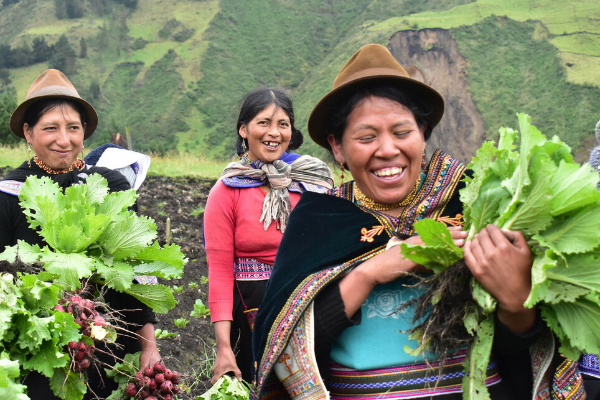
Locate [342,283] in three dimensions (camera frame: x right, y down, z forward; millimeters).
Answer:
(134, 262, 1896)

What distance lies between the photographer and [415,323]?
185 centimetres

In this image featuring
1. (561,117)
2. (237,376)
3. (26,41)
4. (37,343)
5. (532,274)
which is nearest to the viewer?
(532,274)

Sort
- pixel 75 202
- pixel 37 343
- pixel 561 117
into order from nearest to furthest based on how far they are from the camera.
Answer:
pixel 37 343, pixel 75 202, pixel 561 117

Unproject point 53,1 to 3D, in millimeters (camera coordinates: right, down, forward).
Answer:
(-30917, -24936, 75886)

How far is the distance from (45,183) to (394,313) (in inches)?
67.6

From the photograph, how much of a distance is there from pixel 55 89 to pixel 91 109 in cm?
24

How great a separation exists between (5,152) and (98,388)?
14138mm

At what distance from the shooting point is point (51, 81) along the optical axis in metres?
3.33

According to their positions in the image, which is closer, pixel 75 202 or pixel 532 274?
pixel 532 274

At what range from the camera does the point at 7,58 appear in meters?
63.0

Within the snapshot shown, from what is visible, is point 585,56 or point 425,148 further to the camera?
point 585,56

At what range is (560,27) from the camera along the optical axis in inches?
2001

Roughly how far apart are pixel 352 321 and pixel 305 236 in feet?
1.25

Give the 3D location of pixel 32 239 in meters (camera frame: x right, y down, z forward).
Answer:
(-1.29, 0.19, 2.90)

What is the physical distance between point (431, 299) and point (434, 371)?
10.7 inches

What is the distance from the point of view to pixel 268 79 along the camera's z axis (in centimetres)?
6401

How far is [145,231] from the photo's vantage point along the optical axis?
2.62 m

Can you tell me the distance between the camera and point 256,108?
3.68m

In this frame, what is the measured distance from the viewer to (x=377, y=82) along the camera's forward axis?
6.78 feet

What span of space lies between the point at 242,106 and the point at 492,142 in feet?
7.69

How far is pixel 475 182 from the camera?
5.70 ft

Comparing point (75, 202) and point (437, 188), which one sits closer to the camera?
point (437, 188)
